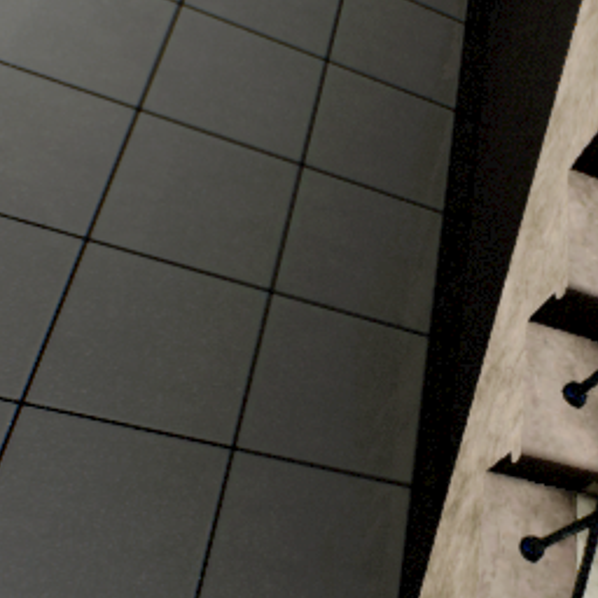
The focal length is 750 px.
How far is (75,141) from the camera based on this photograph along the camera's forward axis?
242 centimetres

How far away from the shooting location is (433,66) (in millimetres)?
2954

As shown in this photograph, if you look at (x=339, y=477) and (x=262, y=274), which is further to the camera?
(x=262, y=274)

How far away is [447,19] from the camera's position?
3.11 m

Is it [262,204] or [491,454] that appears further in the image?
[262,204]

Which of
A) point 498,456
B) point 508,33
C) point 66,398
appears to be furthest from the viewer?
point 508,33

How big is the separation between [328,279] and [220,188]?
16.7 inches

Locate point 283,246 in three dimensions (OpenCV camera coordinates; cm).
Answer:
(-2, -15, 238)

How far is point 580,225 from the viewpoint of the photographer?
1.48 meters

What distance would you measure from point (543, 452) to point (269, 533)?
2.68ft

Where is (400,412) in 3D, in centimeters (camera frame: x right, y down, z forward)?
(30, 34, 217)

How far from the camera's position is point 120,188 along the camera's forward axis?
2367mm

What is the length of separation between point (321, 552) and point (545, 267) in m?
0.94

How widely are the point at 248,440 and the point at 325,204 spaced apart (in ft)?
2.78

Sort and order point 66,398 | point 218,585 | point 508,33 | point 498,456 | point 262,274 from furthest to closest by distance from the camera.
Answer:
point 508,33, point 262,274, point 66,398, point 218,585, point 498,456

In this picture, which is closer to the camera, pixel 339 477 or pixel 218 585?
pixel 218 585

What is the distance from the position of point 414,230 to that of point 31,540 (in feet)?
4.72

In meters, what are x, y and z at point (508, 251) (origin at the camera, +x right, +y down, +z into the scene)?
(0.61, -0.14, 2.11)

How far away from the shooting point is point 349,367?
7.25 ft

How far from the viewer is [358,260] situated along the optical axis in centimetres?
242

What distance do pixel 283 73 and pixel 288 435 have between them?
4.34 ft

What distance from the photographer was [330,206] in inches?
98.4

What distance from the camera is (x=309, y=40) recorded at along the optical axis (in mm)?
2857
